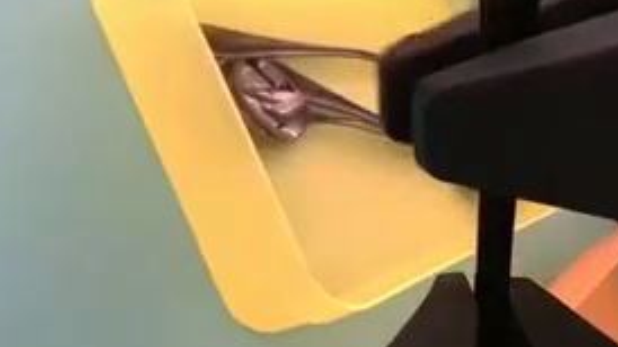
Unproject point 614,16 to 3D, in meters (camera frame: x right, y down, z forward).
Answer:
(0.036, -0.019, 0.082)

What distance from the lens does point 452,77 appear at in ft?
0.266

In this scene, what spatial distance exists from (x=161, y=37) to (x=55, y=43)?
0.161 ft

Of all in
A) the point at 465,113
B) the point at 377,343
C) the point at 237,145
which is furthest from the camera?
the point at 377,343

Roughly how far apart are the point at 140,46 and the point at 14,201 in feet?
0.243

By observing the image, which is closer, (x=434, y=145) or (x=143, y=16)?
(x=434, y=145)

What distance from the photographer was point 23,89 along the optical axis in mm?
290

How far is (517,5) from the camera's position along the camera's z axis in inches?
3.22

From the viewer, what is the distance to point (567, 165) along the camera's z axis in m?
0.083

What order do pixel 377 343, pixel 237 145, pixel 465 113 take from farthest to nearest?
1. pixel 377 343
2. pixel 237 145
3. pixel 465 113

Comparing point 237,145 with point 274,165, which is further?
point 274,165

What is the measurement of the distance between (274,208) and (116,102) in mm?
94

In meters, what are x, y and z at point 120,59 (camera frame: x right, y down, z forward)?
(-0.075, -0.046, 0.312)

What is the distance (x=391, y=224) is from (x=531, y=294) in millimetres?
265

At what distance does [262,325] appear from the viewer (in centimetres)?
28.0

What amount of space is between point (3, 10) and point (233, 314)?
0.146 meters

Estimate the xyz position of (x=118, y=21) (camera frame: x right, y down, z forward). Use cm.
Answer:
(-7.4, -6.0, 30.4)

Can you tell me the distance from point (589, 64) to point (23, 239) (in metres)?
0.231

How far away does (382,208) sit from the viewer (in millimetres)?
360

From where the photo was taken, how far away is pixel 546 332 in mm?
81

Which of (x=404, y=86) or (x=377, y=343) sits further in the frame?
(x=377, y=343)

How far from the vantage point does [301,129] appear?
349 mm

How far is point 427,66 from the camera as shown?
0.089 metres
